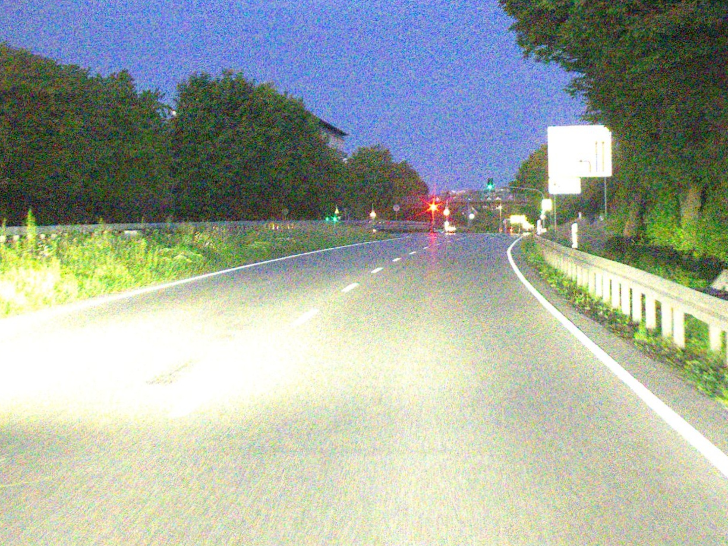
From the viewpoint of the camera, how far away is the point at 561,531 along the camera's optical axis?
9.59m

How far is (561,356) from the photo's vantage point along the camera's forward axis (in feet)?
67.8

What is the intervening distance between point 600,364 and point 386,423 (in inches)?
222

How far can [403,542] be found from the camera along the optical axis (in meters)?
9.29

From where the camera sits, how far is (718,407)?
1550cm

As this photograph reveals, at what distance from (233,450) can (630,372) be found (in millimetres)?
6865

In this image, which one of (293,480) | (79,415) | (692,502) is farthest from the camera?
(79,415)

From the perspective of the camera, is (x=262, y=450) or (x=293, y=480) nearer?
(x=293, y=480)

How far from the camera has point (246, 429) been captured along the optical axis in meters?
13.9

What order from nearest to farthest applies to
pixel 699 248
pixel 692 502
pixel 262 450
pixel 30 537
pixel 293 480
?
pixel 30 537
pixel 692 502
pixel 293 480
pixel 262 450
pixel 699 248

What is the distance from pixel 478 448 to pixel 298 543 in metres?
3.67

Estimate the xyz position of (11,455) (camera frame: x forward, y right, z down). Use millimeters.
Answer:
(12375, -2123, 1091)

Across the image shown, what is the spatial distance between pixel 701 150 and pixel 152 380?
27620mm

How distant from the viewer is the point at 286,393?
54.4 feet

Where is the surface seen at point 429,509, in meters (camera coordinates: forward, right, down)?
(10.22, 0.33, 1.18)

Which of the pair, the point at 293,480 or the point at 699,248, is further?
the point at 699,248

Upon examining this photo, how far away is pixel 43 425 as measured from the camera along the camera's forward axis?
14076 mm

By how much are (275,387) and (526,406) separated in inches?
97.9

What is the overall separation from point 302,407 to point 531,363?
4572 mm

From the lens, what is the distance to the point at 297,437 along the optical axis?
13.4 meters

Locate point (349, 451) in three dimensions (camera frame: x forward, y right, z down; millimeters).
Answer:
(12810, -93, 1115)

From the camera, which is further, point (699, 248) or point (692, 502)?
point (699, 248)

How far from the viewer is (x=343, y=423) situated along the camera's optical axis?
566 inches
